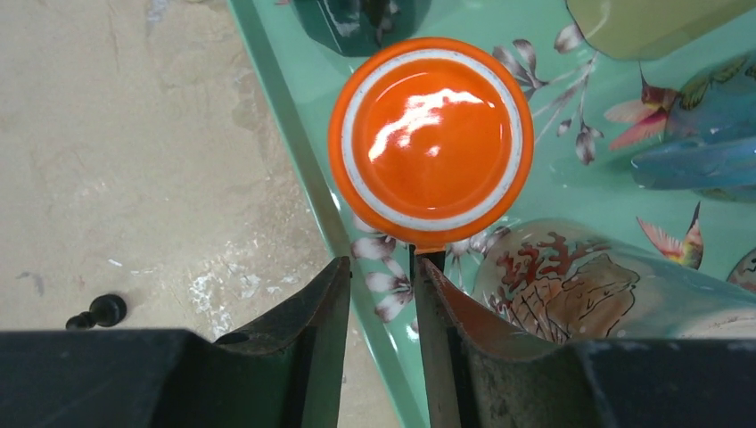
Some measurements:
- To shrink the gap between the mug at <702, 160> and the orange cup, which way in the picture should the mug be slid, right or left?
= left
- If the camera pans steadily, which direction, left or right, makes the green tray at <589, 193> drop out of view soonest?
= left
- After swapping the mug with the orange cup, is the mug on the left or right side of the orange cup, as seen by the camera?
= left
